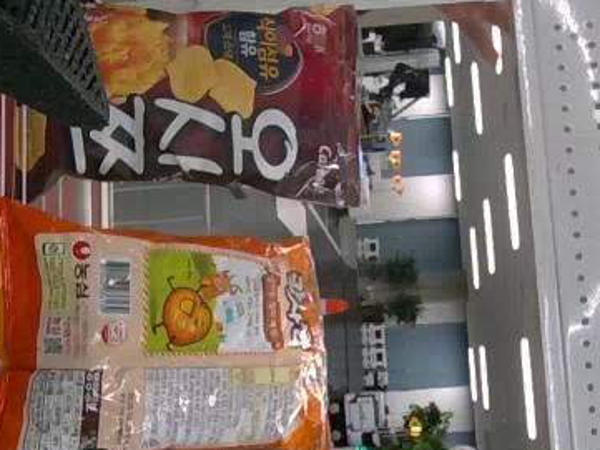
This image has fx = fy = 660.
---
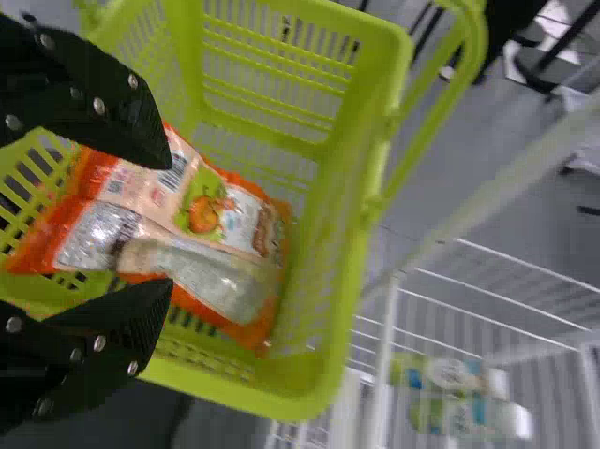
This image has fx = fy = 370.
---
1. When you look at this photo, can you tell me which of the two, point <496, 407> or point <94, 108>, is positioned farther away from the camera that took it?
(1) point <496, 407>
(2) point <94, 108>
1
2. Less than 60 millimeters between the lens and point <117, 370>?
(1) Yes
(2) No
2
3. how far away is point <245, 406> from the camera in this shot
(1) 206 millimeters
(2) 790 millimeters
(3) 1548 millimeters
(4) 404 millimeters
1
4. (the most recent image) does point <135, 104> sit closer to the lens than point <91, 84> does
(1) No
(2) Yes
1
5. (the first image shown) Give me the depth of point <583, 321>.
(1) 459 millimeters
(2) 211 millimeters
1
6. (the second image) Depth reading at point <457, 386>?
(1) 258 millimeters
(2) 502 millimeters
2
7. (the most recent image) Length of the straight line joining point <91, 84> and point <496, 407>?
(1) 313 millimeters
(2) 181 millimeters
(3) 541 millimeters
3
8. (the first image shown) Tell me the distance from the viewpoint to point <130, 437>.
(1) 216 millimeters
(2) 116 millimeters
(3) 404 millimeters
3
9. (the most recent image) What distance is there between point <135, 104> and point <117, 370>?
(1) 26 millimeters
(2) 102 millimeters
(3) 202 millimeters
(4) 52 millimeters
2
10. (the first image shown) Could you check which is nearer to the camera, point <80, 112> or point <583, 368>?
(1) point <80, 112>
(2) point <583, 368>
1
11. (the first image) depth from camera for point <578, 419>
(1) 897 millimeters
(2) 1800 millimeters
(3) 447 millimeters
3
